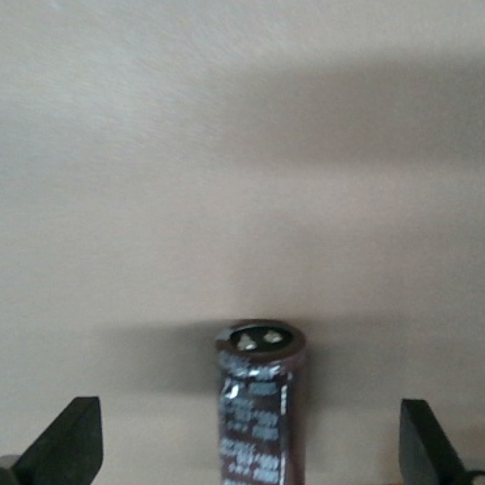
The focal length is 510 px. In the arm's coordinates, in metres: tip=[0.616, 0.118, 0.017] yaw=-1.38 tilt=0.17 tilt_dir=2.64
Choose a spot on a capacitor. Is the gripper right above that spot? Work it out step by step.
Capacitor: pixel (258, 417)
Going straight down, the gripper lands at: (250, 427)
Gap right in the image ≈ 0.003 m
Gap up in the image ≈ 0.006 m
Image right, in the arm's axes = (cos(yaw), sin(yaw)) = (cos(-1.38), sin(-1.38)) = (0.190, -0.982)
Image up, in the arm's axes = (-sin(yaw), cos(yaw)) = (0.982, 0.190)
Move = gap right · image right + gap up · image up = 0.003 · (0.190, -0.982) + 0.006 · (0.982, 0.190) = (0.006, -0.002) m
Goal = tip + move = (0.616, 0.118) + (0.006, -0.002) = (0.622, 0.116) m
Distance to move = √(0.006² + (-0.002)²) = 0.006 m
Lined up (within 0.02 m)? 0.006 < 0.02, so yes
